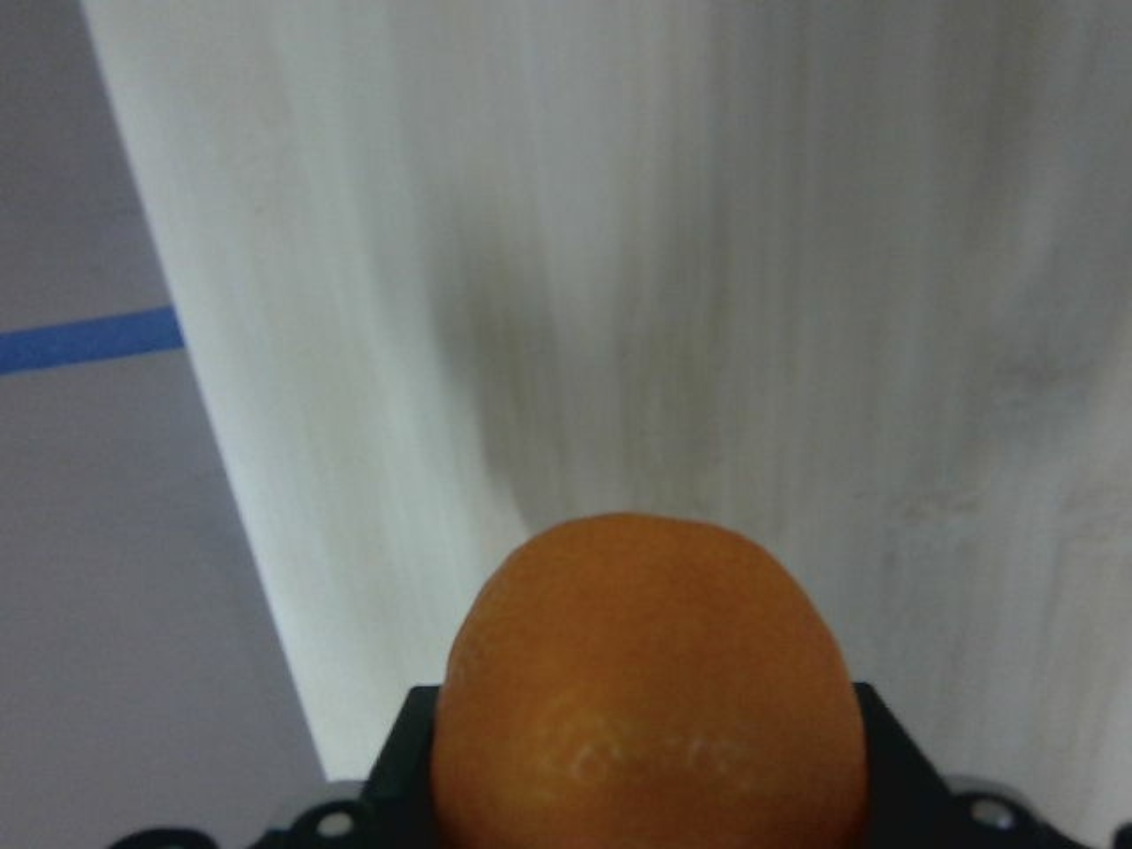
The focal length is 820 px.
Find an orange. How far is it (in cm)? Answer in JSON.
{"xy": [653, 680], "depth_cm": 11.4}
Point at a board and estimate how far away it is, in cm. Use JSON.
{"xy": [796, 267], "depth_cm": 16.4}
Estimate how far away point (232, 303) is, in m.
0.176
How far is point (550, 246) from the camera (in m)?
0.166
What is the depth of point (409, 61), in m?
0.153
